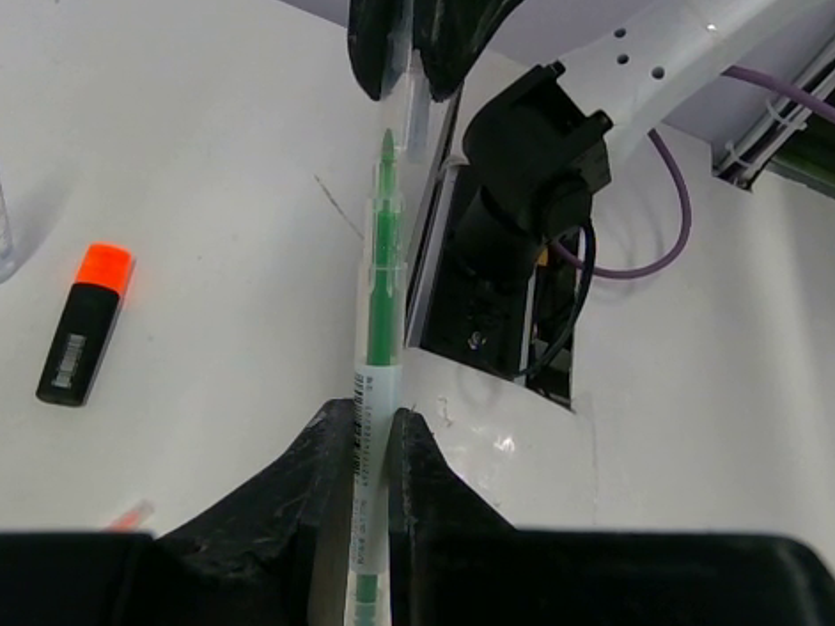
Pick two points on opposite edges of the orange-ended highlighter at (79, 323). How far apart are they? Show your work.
Real size ~ 2.8 cm
Edge pixels: (60, 316), (109, 334)
Size in the image = sqrt((109 - 60)**2 + (334 - 316)**2) = 52 px
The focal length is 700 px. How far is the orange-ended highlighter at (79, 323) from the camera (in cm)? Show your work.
Distance from the camera = focal length * real size / size in the image = 700 * 2.8 / 52 = 37.7 cm
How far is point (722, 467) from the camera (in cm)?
50.0
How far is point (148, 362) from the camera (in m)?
0.404
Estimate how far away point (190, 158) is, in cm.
50.5
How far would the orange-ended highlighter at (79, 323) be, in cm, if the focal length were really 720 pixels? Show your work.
Distance from the camera = focal length * real size / size in the image = 720 * 2.8 / 52 = 38.8 cm
